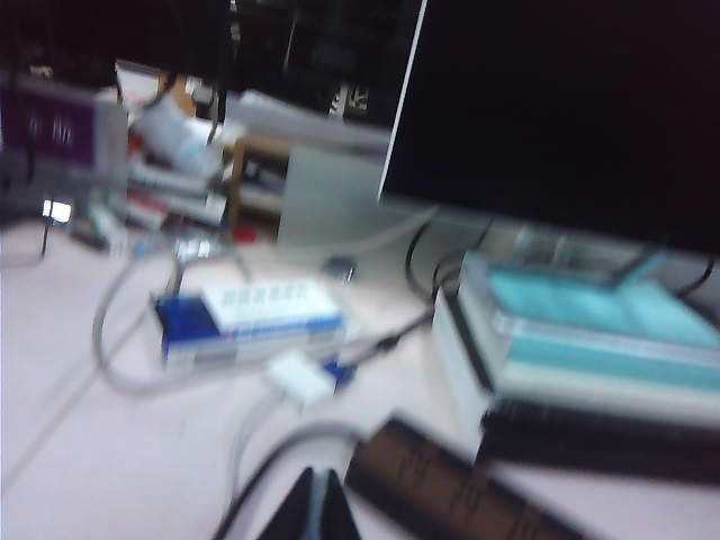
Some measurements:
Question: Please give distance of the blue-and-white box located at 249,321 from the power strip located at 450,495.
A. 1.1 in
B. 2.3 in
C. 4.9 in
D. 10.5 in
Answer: D. 10.5 in

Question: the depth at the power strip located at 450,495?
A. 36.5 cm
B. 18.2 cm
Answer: A. 36.5 cm

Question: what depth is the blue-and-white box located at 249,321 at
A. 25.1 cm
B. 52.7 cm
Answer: B. 52.7 cm

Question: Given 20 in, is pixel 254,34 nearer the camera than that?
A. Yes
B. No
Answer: B. No

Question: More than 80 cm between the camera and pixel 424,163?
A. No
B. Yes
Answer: A. No

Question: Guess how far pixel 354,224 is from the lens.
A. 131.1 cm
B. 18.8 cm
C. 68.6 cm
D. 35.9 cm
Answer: C. 68.6 cm

